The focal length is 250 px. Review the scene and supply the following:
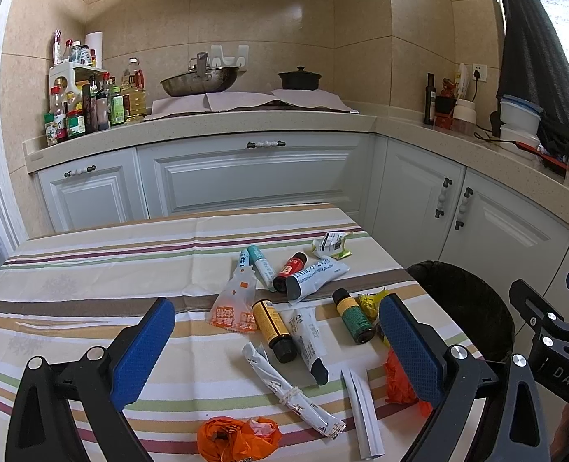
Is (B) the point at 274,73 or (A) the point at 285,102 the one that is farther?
(B) the point at 274,73

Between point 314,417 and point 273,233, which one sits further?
point 273,233

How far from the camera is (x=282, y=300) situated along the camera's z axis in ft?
0.949

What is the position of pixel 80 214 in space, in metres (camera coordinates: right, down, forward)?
(-0.669, -0.054, 0.627)

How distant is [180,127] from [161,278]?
0.489 metres

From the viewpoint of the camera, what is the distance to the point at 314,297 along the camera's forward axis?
297mm

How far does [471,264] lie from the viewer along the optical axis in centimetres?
53.3

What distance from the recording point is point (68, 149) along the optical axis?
0.519 metres

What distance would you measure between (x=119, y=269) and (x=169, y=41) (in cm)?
116.5

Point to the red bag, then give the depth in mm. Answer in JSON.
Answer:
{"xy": [398, 377], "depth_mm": 175}

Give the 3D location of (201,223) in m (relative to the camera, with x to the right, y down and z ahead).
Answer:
(-0.154, -0.014, 0.454)

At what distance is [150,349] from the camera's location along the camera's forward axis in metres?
0.081

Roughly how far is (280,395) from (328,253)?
21.9cm

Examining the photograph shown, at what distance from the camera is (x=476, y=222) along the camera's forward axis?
509mm

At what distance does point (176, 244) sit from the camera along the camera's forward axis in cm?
38.8

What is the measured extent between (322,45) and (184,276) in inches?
53.71

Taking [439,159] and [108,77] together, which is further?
[108,77]

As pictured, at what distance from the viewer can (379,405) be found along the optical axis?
0.171 metres
